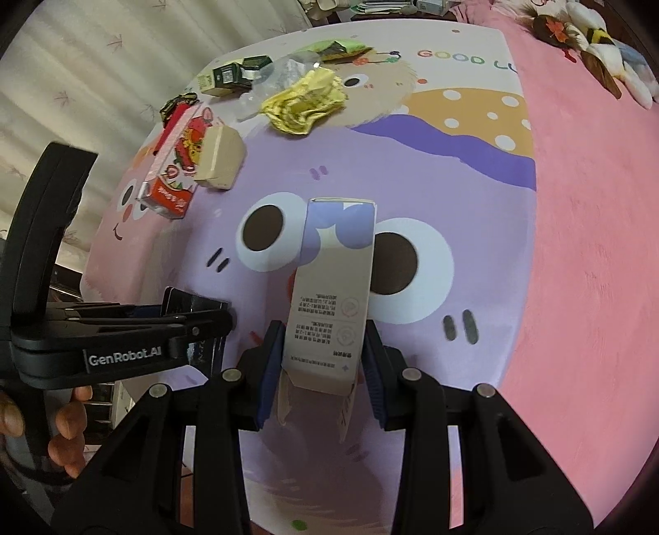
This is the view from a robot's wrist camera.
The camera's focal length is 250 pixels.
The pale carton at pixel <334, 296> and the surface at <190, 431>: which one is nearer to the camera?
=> The pale carton at pixel <334, 296>.
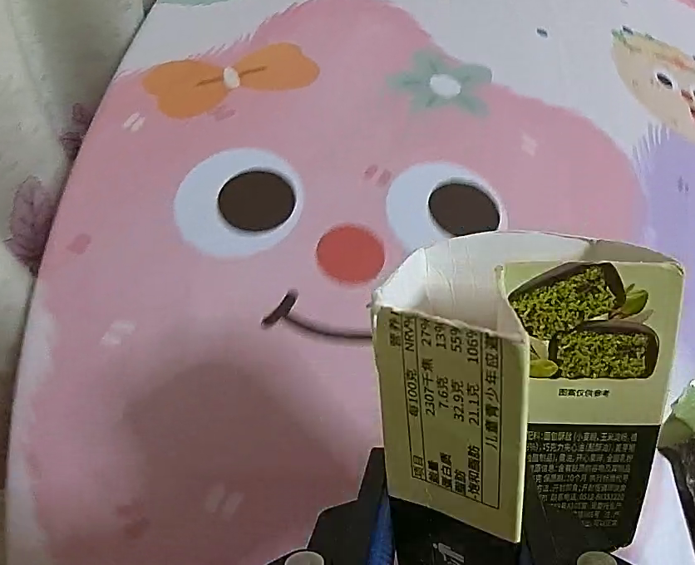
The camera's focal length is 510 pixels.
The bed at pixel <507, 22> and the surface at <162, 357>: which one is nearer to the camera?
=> The surface at <162, 357>.
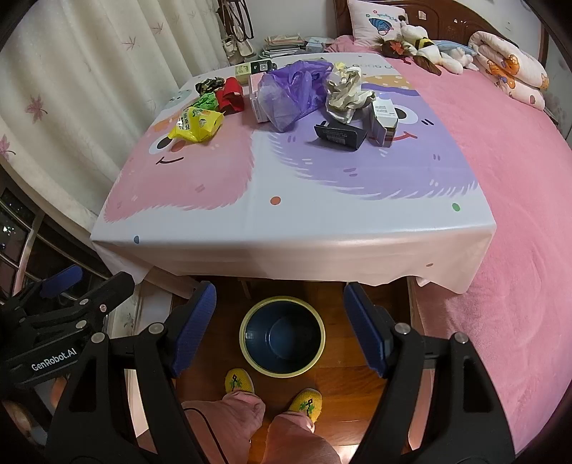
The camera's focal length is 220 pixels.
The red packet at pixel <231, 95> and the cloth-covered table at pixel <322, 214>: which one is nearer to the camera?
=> The cloth-covered table.
